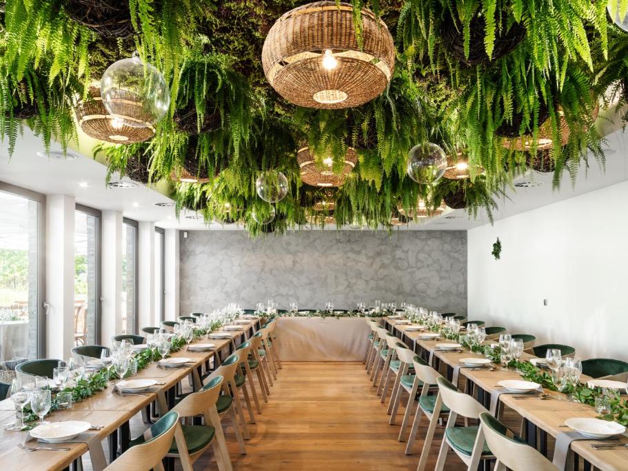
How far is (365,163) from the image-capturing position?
3716mm

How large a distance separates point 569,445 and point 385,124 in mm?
2133

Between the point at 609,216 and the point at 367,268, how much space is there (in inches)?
272

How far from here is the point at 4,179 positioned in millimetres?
5810

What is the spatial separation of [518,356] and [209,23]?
3.61 m

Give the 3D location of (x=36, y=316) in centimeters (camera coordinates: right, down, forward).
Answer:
(-393, 115, 676)

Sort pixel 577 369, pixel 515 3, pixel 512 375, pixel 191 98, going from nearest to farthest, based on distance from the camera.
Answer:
pixel 515 3 < pixel 191 98 < pixel 577 369 < pixel 512 375

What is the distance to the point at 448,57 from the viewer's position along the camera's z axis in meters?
2.18

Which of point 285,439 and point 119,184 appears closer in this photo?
point 285,439

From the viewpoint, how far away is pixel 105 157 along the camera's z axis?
5.00 metres

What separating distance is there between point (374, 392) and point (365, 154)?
4411 mm

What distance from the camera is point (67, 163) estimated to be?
499 centimetres

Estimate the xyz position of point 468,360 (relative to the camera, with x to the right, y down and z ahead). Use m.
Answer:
(1.42, 1.15, 4.34)

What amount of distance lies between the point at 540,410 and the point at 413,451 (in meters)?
2.02

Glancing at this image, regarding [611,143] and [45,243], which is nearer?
[611,143]

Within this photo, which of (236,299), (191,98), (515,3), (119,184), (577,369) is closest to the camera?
(515,3)

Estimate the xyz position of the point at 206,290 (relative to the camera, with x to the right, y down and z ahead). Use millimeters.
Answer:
(-2818, 1447, 12482)

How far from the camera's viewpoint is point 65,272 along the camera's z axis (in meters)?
6.98

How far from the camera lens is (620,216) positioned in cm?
590

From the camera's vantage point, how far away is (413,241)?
496 inches

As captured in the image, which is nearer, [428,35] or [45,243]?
[428,35]

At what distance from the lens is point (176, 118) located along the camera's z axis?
9.10 ft

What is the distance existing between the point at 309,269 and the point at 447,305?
3757mm
